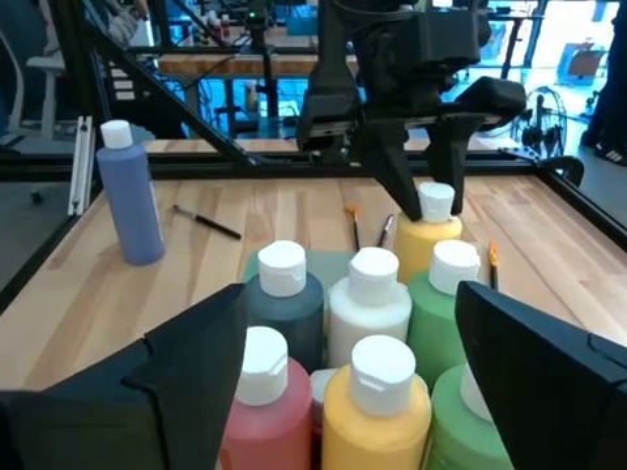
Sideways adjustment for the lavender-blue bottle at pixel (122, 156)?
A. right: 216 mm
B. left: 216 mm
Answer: B
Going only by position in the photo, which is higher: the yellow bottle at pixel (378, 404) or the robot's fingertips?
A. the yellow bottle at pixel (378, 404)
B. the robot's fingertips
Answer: B
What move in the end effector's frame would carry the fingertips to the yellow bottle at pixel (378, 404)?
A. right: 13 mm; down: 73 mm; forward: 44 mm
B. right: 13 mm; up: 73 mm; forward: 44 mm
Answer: A
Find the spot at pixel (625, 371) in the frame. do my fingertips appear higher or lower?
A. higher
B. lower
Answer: A
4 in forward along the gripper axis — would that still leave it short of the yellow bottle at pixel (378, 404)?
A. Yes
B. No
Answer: B
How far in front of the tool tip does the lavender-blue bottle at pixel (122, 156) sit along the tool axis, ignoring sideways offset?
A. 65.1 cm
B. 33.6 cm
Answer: B
